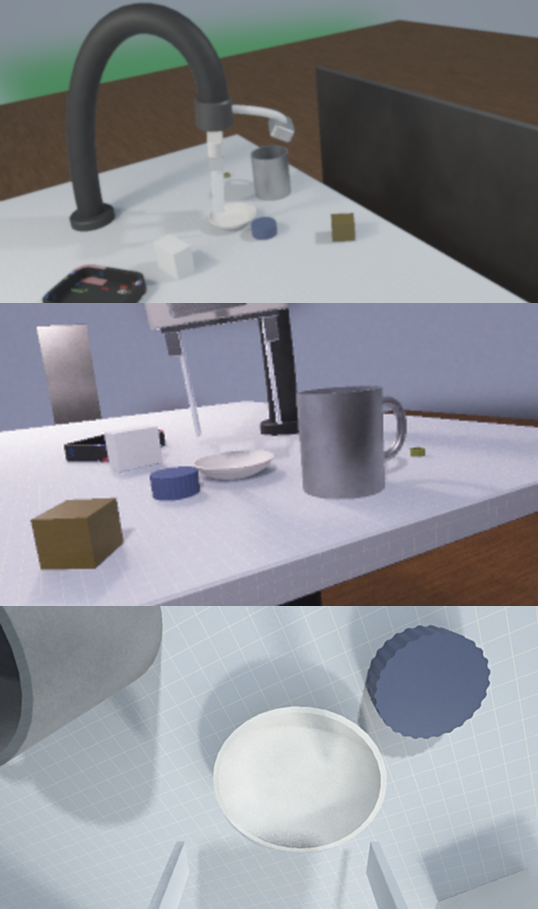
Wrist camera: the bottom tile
Estimate the camera's range to the mug at pixel (67,664). (in cm) approximately 10.0 cm
Quick one: depth of the cap at pixel (427,681), in cm? approximately 14.6 cm
The mug at pixel (67,664) to the point at (28,773), how far, in cm? approximately 15.9 cm
Work out how much farther the point at (289,819) lies from the camera than the point at (359,696) does. (in cm) approximately 3.5 cm
Check: the bowl at pixel (300,779) nearer than 9.4 cm to camera? Answer yes or no. no
What depth does the camera see the point at (400,833) at, in cm? approximately 21.6 cm
Compute the depth of the point at (505,897) in camera coordinates. (in cm) approximately 21.5 cm
Verify: the point at (185,624) has smaller depth from the camera than the point at (490,877). Answer yes or no. yes
